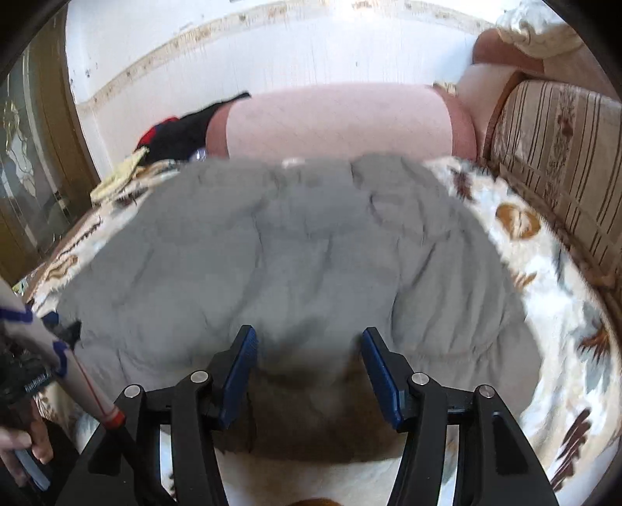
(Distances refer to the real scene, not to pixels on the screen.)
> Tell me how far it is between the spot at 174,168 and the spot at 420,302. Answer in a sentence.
Going straight from the spot at 174,168 to the spot at 420,302 covers 31.1in.
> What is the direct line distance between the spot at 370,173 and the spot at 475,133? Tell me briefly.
Straight-line distance, the spot at 370,173 to the spot at 475,133: 22.3in.
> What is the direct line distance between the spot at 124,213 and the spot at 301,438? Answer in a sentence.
A straight line from the spot at 124,213 to the spot at 301,438 would be 28.9in long.
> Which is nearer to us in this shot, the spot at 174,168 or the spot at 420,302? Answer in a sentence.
Between the spot at 420,302 and the spot at 174,168, the nearer to the camera turns out to be the spot at 420,302.
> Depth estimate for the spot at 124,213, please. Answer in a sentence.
The estimated depth of the spot at 124,213 from the camera is 21.2in.
